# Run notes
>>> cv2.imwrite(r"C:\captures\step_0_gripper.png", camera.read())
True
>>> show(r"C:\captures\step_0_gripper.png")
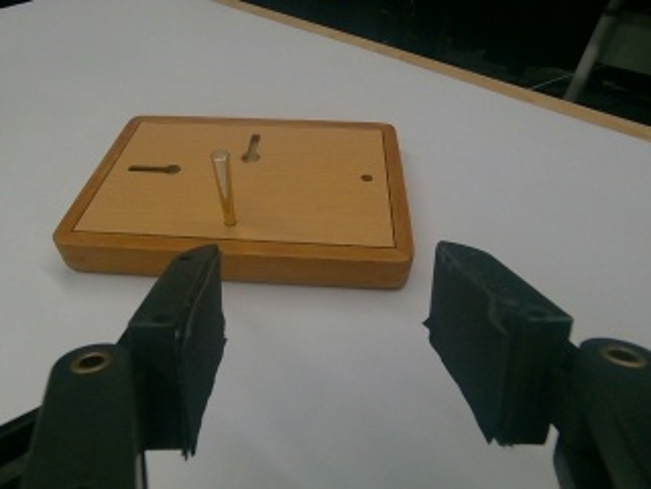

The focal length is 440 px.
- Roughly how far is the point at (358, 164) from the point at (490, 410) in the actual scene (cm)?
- Approx. 18.8 cm.
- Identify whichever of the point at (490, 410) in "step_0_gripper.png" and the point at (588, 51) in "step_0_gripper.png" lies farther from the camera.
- The point at (588, 51) in "step_0_gripper.png".
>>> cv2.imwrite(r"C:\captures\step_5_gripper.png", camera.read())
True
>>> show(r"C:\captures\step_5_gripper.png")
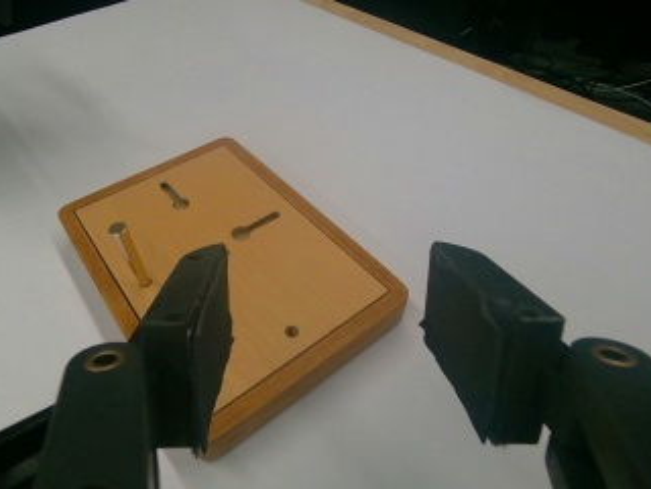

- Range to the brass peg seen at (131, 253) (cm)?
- Approx. 20.6 cm.
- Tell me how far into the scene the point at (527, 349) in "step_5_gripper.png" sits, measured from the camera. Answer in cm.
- Approx. 7.4 cm.
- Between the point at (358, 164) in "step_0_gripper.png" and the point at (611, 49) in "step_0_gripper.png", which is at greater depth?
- The point at (611, 49) in "step_0_gripper.png".
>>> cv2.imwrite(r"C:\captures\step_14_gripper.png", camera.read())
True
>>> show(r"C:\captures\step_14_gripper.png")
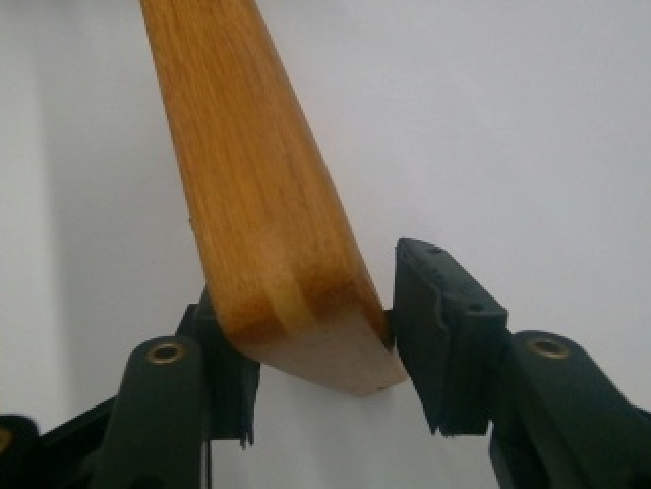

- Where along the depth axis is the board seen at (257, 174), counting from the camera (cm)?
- Approx. 6.8 cm.
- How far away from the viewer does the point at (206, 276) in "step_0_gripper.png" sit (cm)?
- Approx. 8.6 cm.
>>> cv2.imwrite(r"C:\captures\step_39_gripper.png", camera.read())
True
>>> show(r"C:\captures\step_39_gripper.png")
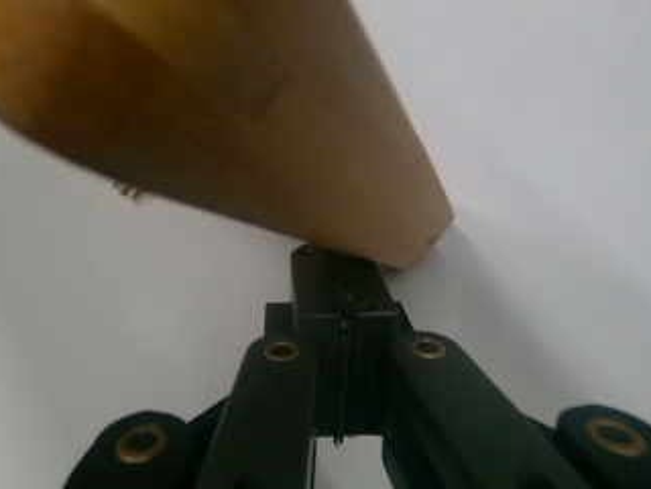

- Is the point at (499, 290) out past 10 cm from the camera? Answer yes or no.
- Yes.
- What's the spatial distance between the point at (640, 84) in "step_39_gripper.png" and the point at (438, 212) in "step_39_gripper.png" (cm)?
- Approx. 11.3 cm.
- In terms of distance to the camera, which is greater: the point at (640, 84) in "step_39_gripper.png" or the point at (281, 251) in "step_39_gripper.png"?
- The point at (640, 84) in "step_39_gripper.png".
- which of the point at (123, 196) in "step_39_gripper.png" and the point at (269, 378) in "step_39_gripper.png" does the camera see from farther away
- The point at (123, 196) in "step_39_gripper.png".
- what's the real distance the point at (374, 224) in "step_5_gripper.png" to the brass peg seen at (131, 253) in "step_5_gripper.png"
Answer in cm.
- Approx. 14.4 cm.
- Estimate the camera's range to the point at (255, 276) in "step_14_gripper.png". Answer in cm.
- Approx. 6.3 cm.
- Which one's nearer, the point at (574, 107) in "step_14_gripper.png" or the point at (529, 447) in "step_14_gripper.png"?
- The point at (529, 447) in "step_14_gripper.png".
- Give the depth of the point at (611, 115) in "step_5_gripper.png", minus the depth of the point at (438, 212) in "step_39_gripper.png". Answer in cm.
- 27.4 cm.
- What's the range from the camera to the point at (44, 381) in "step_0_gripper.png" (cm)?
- Approx. 17.3 cm.
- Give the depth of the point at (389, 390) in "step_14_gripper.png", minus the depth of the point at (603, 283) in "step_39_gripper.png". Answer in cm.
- 3.8 cm.
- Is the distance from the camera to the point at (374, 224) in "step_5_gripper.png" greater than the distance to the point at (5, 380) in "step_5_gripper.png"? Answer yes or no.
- Yes.
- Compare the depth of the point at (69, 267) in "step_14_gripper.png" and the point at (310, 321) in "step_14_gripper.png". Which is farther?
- The point at (69, 267) in "step_14_gripper.png".
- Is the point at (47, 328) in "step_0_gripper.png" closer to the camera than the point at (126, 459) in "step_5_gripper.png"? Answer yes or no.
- No.
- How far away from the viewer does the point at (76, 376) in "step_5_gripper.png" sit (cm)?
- Approx. 6.1 cm.
